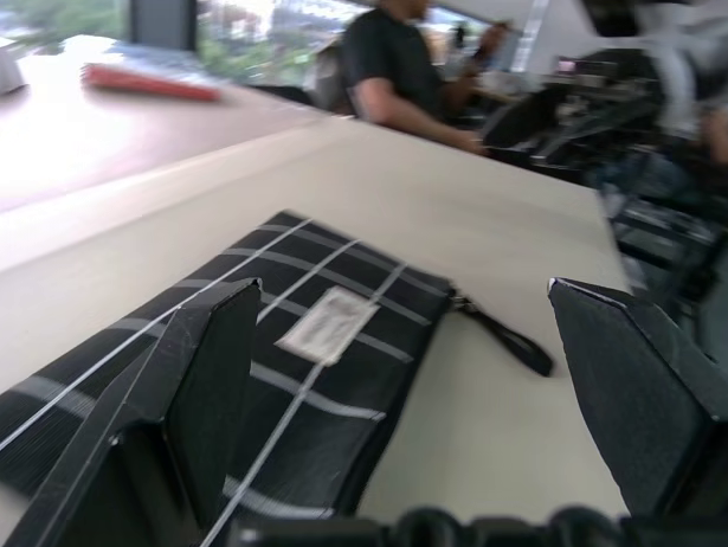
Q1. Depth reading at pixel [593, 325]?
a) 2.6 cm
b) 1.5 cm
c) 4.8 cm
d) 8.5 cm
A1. d

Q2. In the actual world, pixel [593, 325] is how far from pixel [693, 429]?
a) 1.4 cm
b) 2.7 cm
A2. b

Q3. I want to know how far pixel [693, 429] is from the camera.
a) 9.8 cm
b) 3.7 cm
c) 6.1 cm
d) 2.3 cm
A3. c

